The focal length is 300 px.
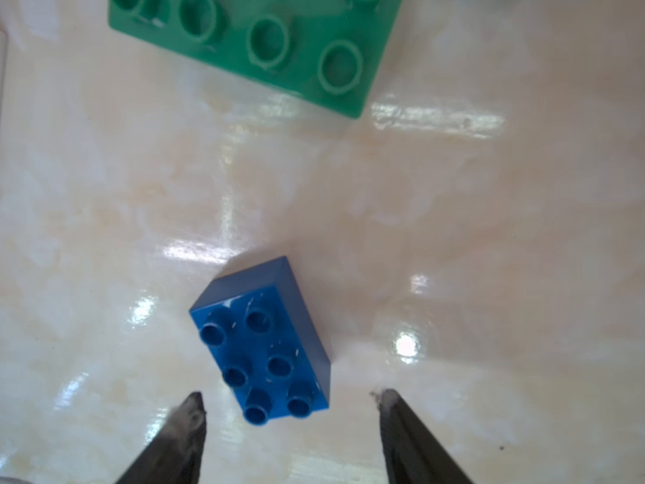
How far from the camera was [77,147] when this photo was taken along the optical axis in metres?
0.093

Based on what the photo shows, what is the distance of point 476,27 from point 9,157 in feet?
0.508

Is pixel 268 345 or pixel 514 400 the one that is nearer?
pixel 268 345

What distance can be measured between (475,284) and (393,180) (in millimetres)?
43

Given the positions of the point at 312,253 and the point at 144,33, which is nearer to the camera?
the point at 144,33

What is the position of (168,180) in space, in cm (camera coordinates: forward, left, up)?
(9.6, 5.3, 2.0)

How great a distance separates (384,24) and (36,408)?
0.221m

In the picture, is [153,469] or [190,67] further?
[190,67]

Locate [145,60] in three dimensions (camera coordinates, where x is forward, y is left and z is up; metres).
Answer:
(0.084, 0.054, 0.051)

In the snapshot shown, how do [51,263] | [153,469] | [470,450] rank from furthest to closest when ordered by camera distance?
[470,450] → [51,263] → [153,469]

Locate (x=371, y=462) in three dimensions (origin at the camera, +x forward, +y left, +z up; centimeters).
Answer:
(13.7, -2.1, -9.3)

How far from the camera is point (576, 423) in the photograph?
0.122 metres

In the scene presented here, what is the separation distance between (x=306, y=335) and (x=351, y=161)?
54 mm

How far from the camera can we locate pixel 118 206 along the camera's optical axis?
10.0cm

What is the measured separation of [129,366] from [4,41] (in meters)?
0.121

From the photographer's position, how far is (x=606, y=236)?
0.322 ft

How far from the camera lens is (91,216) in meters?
0.101

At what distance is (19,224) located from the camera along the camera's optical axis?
103 millimetres

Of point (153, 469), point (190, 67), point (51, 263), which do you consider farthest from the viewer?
point (51, 263)

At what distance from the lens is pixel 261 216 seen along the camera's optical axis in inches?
3.90

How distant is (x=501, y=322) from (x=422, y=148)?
6.3 cm

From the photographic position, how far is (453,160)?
9.2cm

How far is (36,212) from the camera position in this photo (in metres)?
0.101
